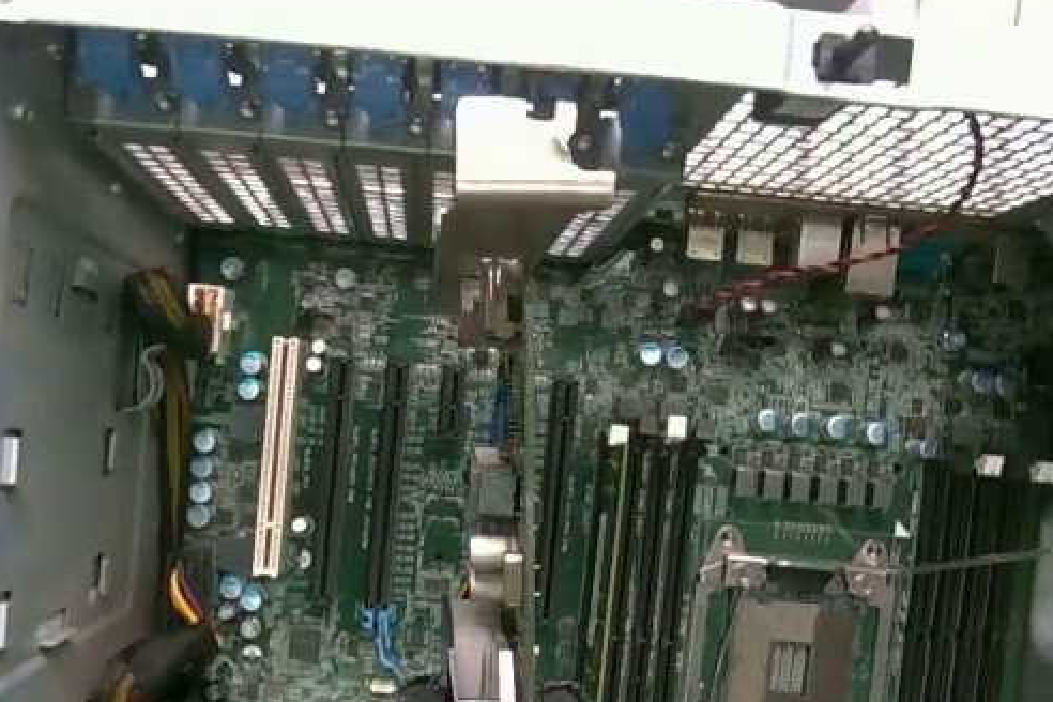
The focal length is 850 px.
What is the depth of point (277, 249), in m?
0.31
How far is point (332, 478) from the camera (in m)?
0.30
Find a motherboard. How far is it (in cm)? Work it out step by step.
Location: (780, 491)
Opposite edges: (191, 487), (1033, 533)
Apparent span = sqrt((1033 - 191)^2 + (533 - 487)^2) = 843 px
Actual span: about 31.7 cm
Depth = focal length * actual span / apparent span = 850 * 31.7 / 843 = 32.0 cm
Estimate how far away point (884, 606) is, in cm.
31.8
